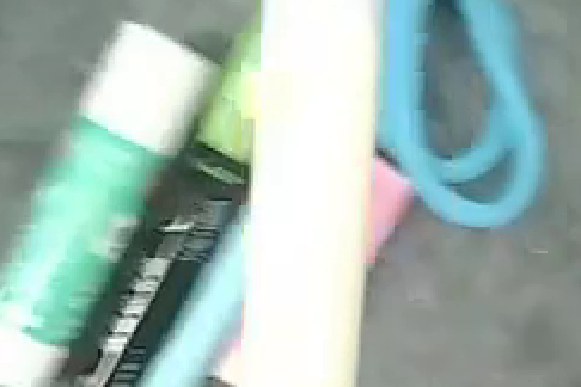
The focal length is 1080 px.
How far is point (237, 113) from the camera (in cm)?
23.6
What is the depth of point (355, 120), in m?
0.121
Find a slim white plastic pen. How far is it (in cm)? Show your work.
Pixel: (316, 197)
Opposite edges: (248, 234), (364, 243)
Span in pixels = √((364 - 248)² + (243 - 234)²) = 116 px
True span ≈ 1.4 cm
Distance = focal length · true span / span in pixels = 1080 · 1.4 / 116 = 13.0 cm
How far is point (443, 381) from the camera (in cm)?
25.6
